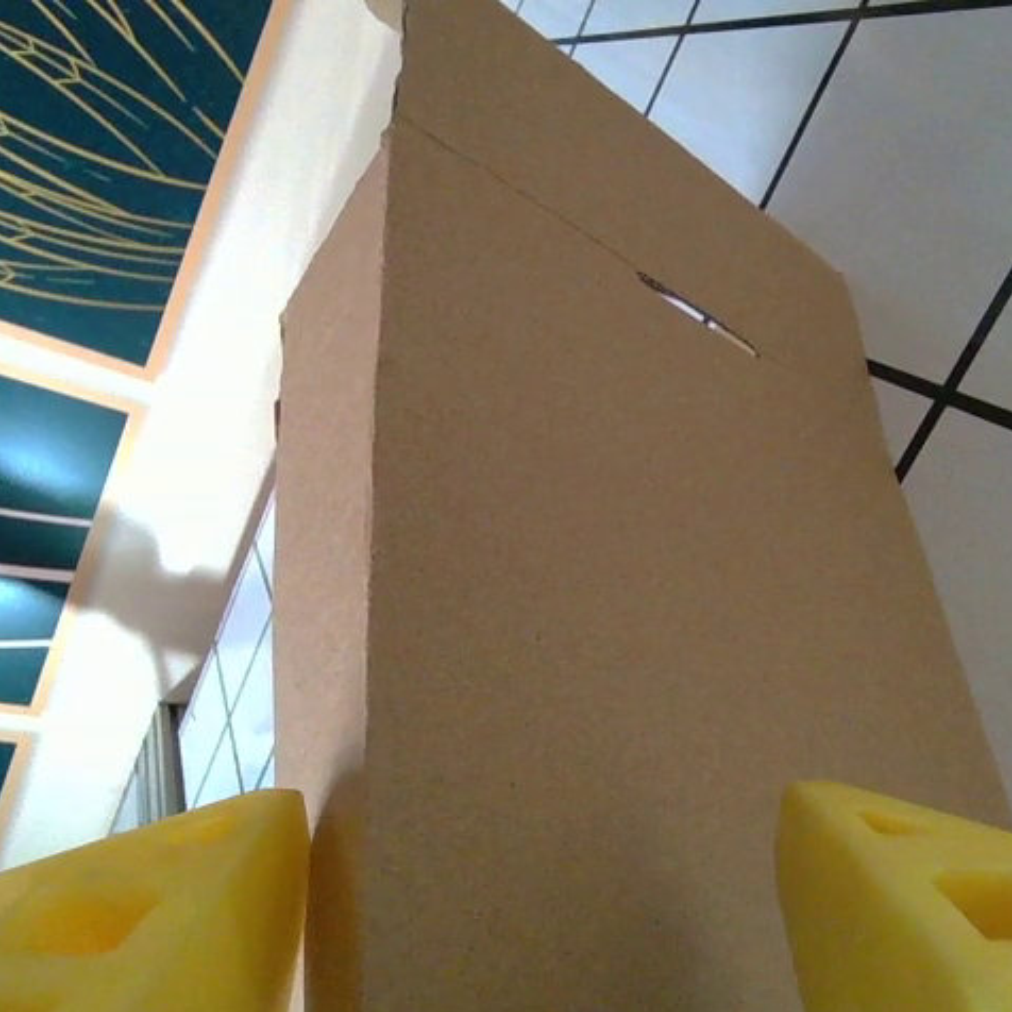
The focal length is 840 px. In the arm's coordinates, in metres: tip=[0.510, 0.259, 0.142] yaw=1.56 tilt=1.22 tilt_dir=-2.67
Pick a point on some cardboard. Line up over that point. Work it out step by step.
Cardboard: at (606, 594)
Spot straight below the gripper: (543, 829)
Offset right in the image ≈ -0.001 m
Offset up in the image ≈ 0.033 m
Image right, in the arm's axes = (cos(yaw), sin(yaw)) = (cos(1.56), sin(1.56)) = (0.011, 1.000)
Image up, in the arm's axes = (-sin(yaw), cos(yaw)) = (-1.000, 0.011)
Move = offset right × image right + offset up × image up = -0.001 × (0.011, 1.000) + 0.033 × (-1.000, 0.011) = (-0.033, -0.001) m
Goal = tip + move = (0.510, 0.259) + (-0.033, -0.001) = (0.477, 0.258) m
Length of the move = √((-0.033)² + (-0.001)²) = 0.033 m
Lined up before the move (within 0.02 m)? 0.033 ≥ 0.02, so no
